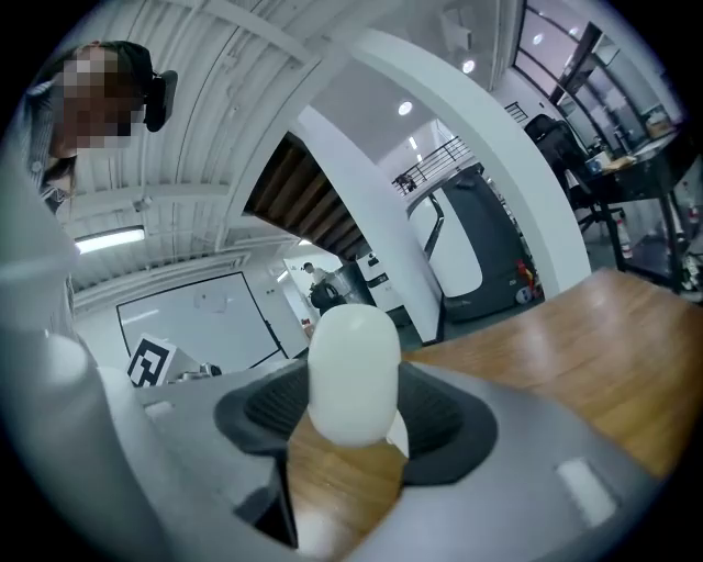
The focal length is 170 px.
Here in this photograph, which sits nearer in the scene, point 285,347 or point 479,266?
point 479,266

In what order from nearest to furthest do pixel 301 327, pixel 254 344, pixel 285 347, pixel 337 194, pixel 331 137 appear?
1. pixel 254 344
2. pixel 331 137
3. pixel 337 194
4. pixel 285 347
5. pixel 301 327

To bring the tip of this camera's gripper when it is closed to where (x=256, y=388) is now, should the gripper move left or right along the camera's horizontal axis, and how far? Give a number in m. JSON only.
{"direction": "left", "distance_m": 0.032}

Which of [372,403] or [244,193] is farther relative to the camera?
[244,193]

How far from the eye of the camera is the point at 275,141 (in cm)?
128.5

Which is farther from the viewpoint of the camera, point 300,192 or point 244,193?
point 300,192

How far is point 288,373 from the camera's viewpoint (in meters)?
0.074

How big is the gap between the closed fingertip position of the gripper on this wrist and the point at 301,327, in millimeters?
3688

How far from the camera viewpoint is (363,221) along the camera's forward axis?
1.140 meters

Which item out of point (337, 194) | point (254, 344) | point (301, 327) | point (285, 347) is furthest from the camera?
point (301, 327)

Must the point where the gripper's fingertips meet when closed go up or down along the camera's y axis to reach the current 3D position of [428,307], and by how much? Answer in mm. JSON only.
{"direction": "down", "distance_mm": 172}

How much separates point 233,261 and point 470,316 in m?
3.675

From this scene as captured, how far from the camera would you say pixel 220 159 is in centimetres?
127.3

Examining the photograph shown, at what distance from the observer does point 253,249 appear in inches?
118.18

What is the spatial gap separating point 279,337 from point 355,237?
2395 millimetres

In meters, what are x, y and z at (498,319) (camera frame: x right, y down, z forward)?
(1.015, 0.278, 0.921)

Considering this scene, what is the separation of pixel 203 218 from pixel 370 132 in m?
4.983

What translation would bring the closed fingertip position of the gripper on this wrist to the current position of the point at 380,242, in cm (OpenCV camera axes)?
(20.6, -32.3, 103.6)

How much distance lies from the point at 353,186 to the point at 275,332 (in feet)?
9.512

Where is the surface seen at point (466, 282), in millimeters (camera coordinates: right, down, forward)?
(816, 17, 1054)

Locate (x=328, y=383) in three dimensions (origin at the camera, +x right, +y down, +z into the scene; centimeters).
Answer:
(-1.3, 5.8, 8.3)

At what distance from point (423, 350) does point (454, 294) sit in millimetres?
932

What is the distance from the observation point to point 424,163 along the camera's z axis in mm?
5187

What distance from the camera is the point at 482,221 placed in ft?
2.947

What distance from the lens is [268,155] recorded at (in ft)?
4.608

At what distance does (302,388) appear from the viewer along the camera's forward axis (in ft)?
0.273

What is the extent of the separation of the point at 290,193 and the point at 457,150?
6340 millimetres
